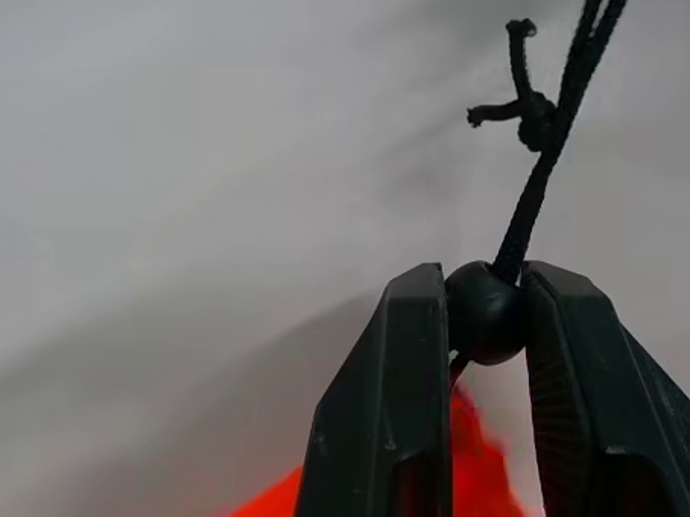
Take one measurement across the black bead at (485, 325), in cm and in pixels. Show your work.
Physical size ≈ 1.6 cm
Endpoints: (481, 261), (488, 363)
Size in pixels = sqrt((488 - 481)^2 + (363 - 261)^2) = 102 px
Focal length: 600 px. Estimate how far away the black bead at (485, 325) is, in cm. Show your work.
Depth = focal length * physical size / size in pixels = 600 * 1.6 / 102 = 9.4 cm
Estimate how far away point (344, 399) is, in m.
0.068
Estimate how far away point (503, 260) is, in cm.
9.7
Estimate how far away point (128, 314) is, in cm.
13.1
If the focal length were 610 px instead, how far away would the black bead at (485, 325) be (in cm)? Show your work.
Depth = focal length * physical size / size in pixels = 610 * 1.6 / 102 = 9.6 cm
